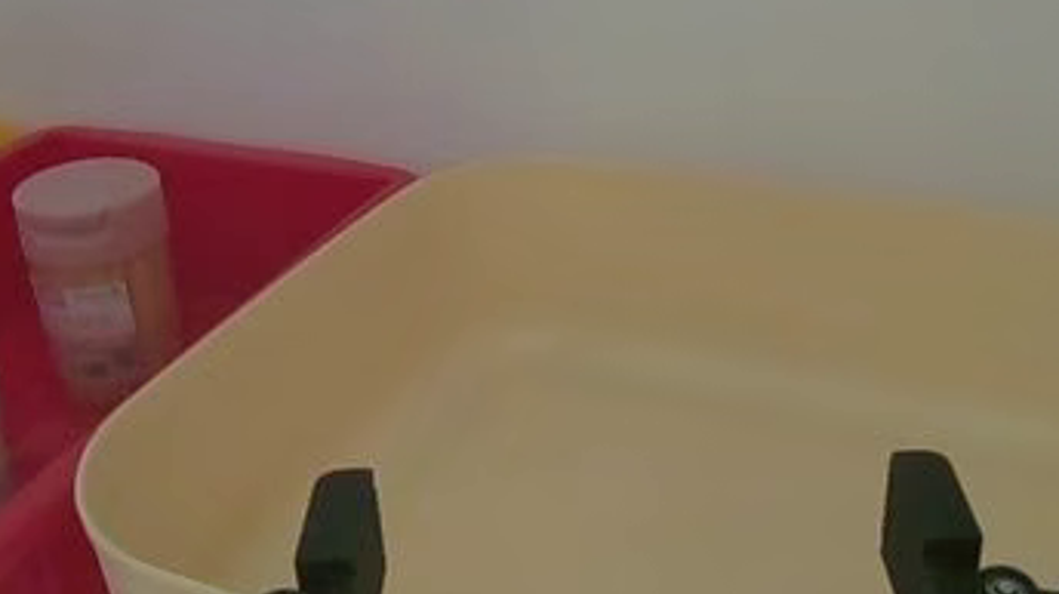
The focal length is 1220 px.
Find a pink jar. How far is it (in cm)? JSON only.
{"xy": [90, 213], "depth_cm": 40.2}
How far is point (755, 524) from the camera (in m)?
0.38
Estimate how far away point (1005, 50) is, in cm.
41.0
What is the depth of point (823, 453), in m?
0.41
